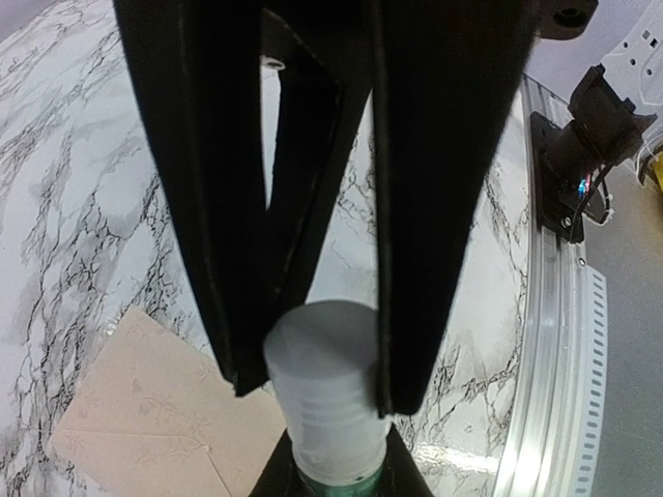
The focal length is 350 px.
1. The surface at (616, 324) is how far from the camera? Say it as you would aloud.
Thirty centimetres.
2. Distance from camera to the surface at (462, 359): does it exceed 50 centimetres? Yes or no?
No.
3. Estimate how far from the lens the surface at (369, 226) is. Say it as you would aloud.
Twenty-six centimetres.
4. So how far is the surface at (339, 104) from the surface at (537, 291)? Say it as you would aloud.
Twenty-nine centimetres.
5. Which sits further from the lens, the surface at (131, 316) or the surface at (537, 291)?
The surface at (537, 291).
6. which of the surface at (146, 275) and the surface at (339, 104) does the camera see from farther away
The surface at (146, 275).
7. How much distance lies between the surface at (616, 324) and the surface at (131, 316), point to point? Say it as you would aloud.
Forty-five centimetres.
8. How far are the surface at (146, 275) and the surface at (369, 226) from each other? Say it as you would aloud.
Sixteen centimetres.
